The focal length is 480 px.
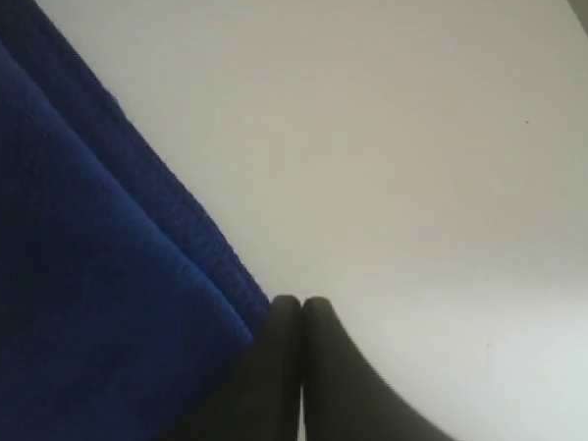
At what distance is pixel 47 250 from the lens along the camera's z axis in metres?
0.149

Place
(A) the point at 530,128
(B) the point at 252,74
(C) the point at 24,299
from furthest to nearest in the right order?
(A) the point at 530,128, (B) the point at 252,74, (C) the point at 24,299

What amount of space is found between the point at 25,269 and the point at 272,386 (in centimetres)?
10.2

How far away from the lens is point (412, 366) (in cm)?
20.8

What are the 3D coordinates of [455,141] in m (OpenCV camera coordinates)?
(0.080, -0.039, 0.239)

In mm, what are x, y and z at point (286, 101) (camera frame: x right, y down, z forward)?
(-3, -50, 201)

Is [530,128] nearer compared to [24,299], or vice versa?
[24,299]

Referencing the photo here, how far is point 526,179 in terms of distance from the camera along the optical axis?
0.841ft

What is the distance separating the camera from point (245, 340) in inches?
6.65

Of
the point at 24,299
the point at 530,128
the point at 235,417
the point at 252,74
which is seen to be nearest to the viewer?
the point at 235,417

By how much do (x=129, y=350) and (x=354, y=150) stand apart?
121mm

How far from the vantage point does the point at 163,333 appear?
0.519ft

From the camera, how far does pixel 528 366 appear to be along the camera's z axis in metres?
0.236

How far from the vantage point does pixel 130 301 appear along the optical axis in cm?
15.6

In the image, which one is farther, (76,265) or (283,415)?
(76,265)

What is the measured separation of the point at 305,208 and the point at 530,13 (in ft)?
0.642

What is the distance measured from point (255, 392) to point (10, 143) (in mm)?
119

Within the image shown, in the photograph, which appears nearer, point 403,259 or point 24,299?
point 24,299

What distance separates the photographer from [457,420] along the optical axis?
0.702 feet

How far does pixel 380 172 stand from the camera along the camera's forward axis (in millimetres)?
216

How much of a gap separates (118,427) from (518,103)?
9.61 inches

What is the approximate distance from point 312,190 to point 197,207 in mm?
51

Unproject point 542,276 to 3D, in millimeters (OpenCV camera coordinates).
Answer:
(127, 29, 250)
